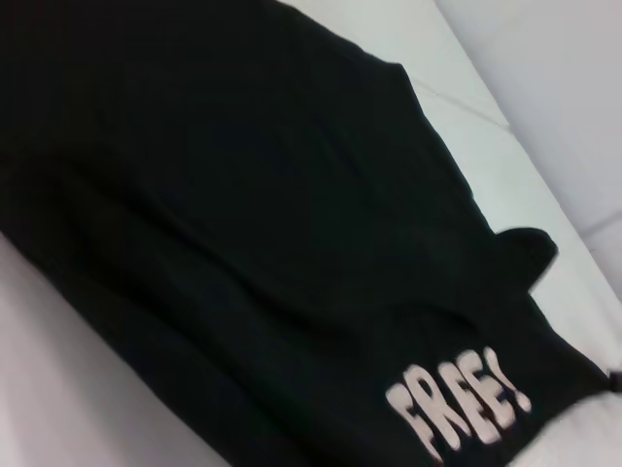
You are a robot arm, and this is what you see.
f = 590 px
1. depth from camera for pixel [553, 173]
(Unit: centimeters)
It's 98.4 cm away.
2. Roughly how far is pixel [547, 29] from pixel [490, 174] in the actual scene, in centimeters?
Roughly 38.8 cm.
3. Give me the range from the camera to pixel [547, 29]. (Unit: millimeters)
Roughly 988 mm.
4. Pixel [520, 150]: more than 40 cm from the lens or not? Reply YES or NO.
YES
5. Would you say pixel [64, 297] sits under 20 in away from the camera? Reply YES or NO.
YES
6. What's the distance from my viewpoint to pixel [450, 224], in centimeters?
I'd estimate 54.9 cm.
